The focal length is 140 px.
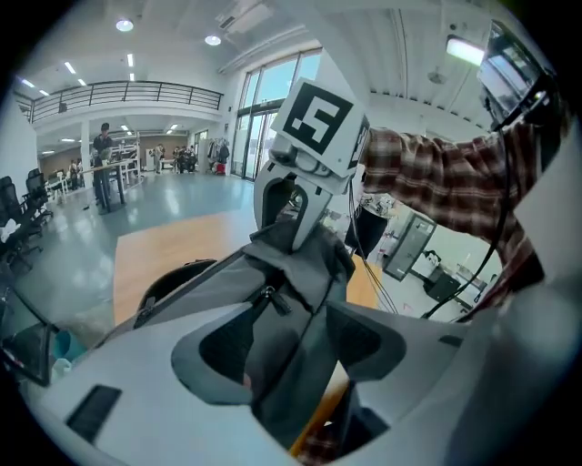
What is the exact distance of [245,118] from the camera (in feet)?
13.206

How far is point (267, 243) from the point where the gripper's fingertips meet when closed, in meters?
0.105

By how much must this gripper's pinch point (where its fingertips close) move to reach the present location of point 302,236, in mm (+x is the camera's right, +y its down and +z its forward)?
(10, -53, 79)

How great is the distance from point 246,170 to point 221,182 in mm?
1061

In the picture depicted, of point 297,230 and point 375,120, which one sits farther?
point 375,120

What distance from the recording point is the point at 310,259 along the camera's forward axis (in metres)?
0.203

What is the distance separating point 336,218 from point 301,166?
2.725 metres

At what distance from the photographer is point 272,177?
0.593 ft

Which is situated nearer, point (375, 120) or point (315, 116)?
point (315, 116)

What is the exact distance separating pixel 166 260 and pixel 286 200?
538 millimetres

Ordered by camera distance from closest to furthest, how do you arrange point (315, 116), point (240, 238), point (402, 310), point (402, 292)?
1. point (315, 116)
2. point (240, 238)
3. point (402, 310)
4. point (402, 292)

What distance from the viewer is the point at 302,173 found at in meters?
0.161

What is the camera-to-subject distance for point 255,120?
3865mm

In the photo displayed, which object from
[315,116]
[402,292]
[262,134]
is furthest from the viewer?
[262,134]

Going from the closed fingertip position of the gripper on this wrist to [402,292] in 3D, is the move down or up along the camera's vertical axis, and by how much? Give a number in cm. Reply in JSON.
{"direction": "down", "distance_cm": 82.8}

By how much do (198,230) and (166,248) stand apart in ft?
0.647

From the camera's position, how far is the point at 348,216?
2.607m

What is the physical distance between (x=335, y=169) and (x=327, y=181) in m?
0.030

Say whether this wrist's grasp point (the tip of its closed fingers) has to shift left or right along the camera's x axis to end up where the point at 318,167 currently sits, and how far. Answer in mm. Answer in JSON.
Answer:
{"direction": "right", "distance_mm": 25}

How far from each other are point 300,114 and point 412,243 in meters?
2.480

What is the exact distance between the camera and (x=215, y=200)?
3.074 m

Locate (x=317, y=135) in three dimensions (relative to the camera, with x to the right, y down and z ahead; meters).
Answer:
(0.028, -0.100, 0.116)

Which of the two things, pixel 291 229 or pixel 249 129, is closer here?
pixel 291 229

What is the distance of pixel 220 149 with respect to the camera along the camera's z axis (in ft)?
15.003

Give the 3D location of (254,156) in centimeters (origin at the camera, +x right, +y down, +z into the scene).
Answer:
(-123.0, -280.4, 434.0)

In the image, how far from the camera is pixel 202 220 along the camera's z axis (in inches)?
28.96

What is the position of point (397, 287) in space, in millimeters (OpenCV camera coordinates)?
(1727, 816, 1776)
